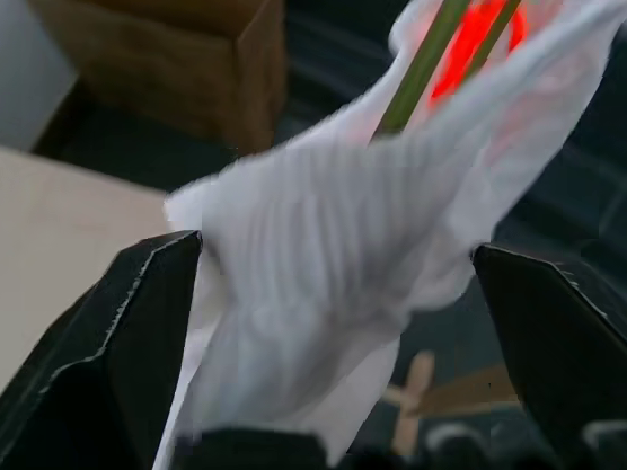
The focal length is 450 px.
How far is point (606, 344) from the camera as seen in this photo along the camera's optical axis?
0.066 metres

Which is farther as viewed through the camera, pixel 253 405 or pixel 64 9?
pixel 64 9

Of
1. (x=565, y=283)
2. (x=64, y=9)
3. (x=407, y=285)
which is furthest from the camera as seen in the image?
(x=64, y=9)

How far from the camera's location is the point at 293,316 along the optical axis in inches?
3.57

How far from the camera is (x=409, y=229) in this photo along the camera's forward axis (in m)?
0.089

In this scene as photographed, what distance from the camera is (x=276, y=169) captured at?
85mm

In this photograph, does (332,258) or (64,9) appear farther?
(64,9)

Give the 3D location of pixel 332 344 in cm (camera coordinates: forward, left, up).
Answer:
(9.8, -0.4, -2.4)

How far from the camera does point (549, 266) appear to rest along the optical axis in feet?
0.256

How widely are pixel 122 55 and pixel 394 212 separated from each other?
93.5 cm

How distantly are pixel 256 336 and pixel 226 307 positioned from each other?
11mm

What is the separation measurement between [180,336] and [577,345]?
68mm

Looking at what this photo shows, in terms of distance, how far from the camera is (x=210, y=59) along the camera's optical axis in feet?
2.596

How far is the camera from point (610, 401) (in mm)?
65

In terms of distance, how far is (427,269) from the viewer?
100 millimetres

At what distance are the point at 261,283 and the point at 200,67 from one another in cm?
81.6

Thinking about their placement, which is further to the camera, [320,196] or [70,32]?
[70,32]

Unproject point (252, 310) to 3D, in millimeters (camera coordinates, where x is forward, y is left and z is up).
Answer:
(93, 13, -16)

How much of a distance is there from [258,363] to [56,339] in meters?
0.041

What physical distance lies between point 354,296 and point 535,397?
0.037 meters

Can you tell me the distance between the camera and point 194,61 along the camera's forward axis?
0.809 metres

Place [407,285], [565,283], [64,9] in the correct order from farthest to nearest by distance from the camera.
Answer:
[64,9]
[407,285]
[565,283]

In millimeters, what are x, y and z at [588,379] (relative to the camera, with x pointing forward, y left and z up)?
(70, -42, -22)
